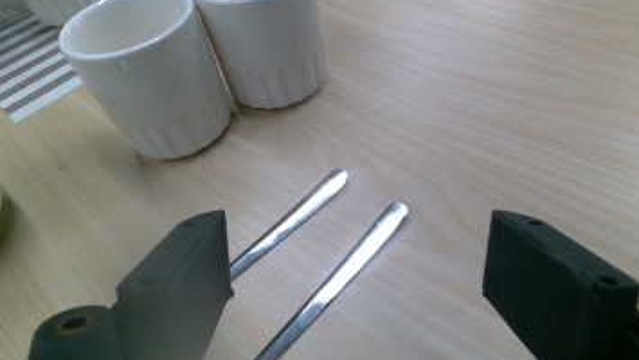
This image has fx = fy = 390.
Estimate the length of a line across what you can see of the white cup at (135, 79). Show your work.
Real size ≈ 5.7 cm
Endpoints: (95, 95), (210, 52)
Apparent size = √((210 - 95)² + (95 - 52)²) = 123 px
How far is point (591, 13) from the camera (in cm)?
25.0
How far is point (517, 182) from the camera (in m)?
0.181
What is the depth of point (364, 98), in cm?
23.0
